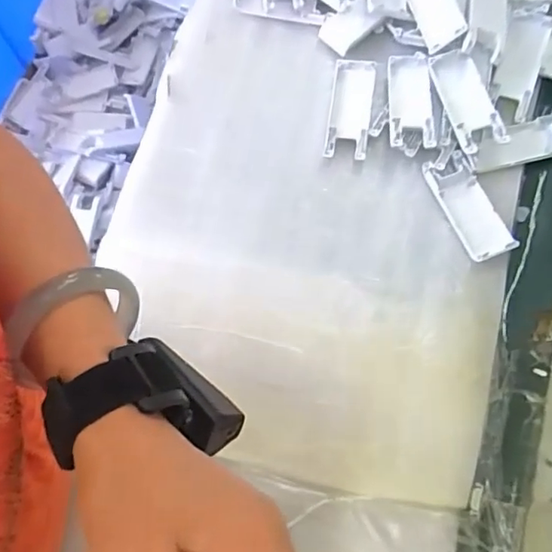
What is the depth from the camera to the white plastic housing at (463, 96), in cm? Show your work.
Opposite edges: (434, 56), (476, 152)
Actual size across the line of sight ≈ 9.7 cm
Size in the image = sqrt((476 - 434)^2 + (152 - 56)^2) = 105 px
Focal length ≈ 550 px
Distance from the camera = focal length * actual size / size in the image = 550 * 9.7 / 105 = 50.8 cm
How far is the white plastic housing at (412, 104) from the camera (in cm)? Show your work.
Opposite edges: (401, 56), (413, 156)
Actual size across the line of sight ≈ 9.7 cm
Size in the image = sqrt((413 - 401)^2 + (156 - 56)^2) = 101 px
Distance from the camera = focal length * actual size / size in the image = 550 * 9.7 / 101 = 52.8 cm
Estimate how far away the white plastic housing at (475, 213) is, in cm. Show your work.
Opposite edges: (429, 161), (491, 258)
Actual size across the line of sight ≈ 10.3 cm
Size in the image = sqrt((491 - 429)^2 + (258 - 161)^2) = 115 px
Distance from the camera = focal length * actual size / size in the image = 550 * 10.3 / 115 = 49.3 cm
